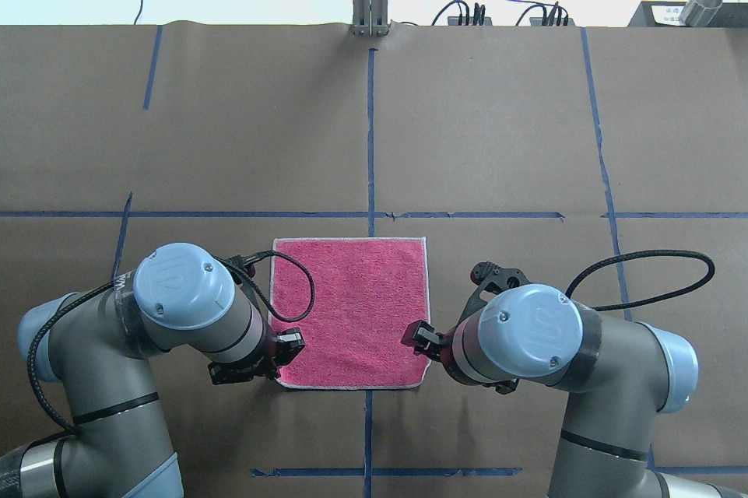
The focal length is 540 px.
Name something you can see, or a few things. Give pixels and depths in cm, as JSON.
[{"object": "aluminium frame post", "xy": [370, 18], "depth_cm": 99.2}]
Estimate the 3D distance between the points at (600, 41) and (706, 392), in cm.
66.0
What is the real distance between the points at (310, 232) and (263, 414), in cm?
29.4
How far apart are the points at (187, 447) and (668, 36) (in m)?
1.110
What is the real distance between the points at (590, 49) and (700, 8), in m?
0.258
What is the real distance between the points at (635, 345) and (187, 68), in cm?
89.4
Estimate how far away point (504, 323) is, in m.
0.445
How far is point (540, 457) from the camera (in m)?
0.763
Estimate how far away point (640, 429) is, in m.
0.464
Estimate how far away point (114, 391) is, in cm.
48.5
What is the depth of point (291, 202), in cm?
90.2
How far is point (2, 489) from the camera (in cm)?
46.2
